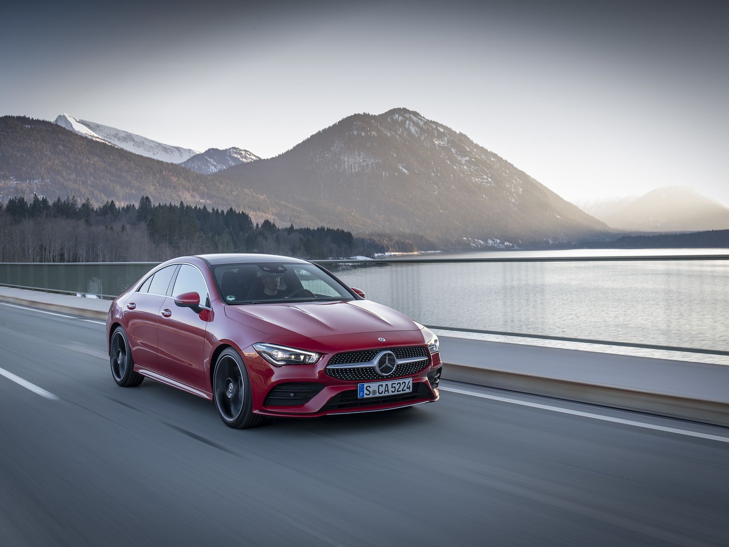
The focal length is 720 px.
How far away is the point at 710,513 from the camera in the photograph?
3.93 m

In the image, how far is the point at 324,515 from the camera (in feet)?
12.9

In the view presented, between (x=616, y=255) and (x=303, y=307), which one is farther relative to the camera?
(x=616, y=255)

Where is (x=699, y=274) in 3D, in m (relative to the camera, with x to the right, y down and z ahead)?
(4.08, 0.01, 8.77)

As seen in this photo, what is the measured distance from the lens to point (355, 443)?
5.57 meters

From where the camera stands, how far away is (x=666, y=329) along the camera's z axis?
29.3 ft

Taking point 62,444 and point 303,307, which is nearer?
point 62,444

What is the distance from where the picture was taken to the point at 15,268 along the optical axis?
3129 cm

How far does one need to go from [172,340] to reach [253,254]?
124 cm

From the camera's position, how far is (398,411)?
22.3 ft

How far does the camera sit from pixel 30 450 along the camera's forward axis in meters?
5.34

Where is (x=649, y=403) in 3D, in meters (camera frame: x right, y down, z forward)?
(2.61, 1.19, 6.60)

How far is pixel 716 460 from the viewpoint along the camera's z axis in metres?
4.97

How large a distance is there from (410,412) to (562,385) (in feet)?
5.63

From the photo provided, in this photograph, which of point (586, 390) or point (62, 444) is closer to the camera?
point (62, 444)

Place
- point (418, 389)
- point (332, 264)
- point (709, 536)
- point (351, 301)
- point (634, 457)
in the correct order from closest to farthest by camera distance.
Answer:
1. point (709, 536)
2. point (634, 457)
3. point (418, 389)
4. point (351, 301)
5. point (332, 264)

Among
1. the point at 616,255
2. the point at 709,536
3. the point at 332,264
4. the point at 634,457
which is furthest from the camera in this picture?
the point at 332,264

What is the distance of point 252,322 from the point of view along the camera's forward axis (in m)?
6.05

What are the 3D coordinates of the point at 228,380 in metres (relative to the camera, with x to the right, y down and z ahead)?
(-1.19, 0.93, 6.20)

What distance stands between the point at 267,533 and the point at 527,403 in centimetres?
396

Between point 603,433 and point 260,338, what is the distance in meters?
2.87

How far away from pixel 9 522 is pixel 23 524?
92mm

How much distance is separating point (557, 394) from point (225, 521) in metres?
4.46
